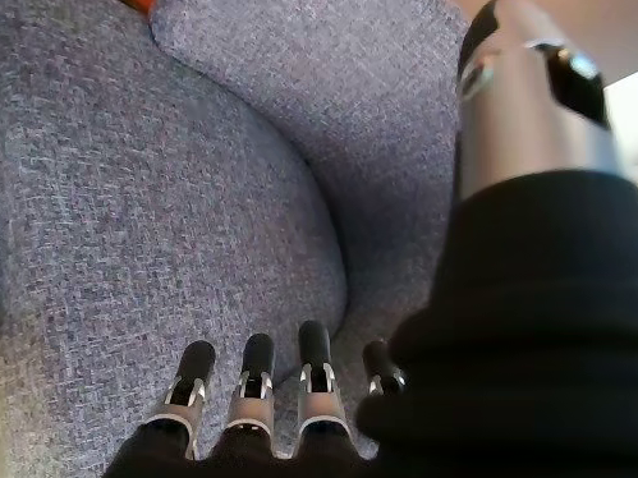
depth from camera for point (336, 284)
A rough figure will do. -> 72 centimeters.
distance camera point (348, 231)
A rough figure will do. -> 81 centimeters.
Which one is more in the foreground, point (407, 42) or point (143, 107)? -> Point (143, 107).
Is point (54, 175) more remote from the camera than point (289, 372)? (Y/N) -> N.
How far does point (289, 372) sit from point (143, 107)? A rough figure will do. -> 38 centimeters.
